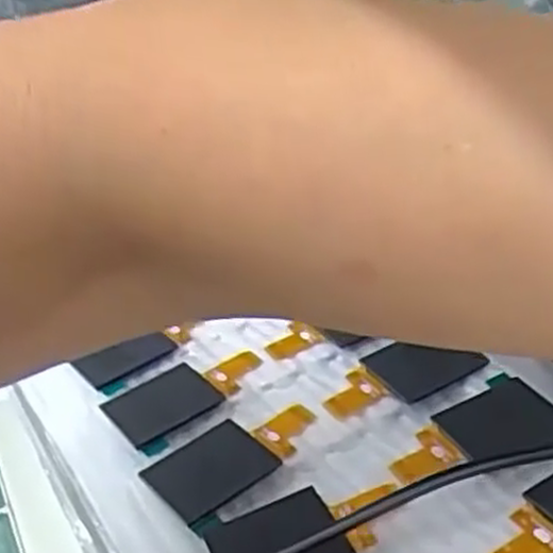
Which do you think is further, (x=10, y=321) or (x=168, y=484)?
(x=168, y=484)

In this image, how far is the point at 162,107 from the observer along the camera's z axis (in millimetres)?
146

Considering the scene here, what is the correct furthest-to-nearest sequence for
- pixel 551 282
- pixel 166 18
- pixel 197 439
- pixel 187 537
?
pixel 197 439, pixel 187 537, pixel 166 18, pixel 551 282

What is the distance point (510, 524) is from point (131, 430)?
119 millimetres

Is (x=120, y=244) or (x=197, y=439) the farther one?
(x=197, y=439)

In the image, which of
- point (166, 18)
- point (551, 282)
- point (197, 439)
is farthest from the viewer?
point (197, 439)

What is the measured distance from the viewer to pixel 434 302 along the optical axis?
145mm

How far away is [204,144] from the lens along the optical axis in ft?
0.472

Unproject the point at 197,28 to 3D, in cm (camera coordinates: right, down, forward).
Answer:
(-1.4, -4.4, 15.2)

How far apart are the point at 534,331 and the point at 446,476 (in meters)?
0.059

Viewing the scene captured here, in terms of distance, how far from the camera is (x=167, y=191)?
146 millimetres

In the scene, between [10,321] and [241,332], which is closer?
[10,321]

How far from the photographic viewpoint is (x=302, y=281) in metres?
0.148

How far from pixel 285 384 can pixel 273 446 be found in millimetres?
31

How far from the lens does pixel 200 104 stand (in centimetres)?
14.3

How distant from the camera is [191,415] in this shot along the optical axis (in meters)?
0.256

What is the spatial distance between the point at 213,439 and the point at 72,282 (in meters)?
0.106

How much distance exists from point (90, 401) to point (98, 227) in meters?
0.142

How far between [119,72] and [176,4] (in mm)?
19

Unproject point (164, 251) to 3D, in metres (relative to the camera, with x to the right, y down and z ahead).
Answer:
(-0.020, -0.004, 0.151)

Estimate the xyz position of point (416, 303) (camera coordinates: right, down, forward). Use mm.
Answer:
(25, 5, 148)

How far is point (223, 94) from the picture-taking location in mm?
143

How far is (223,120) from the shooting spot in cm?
14.3
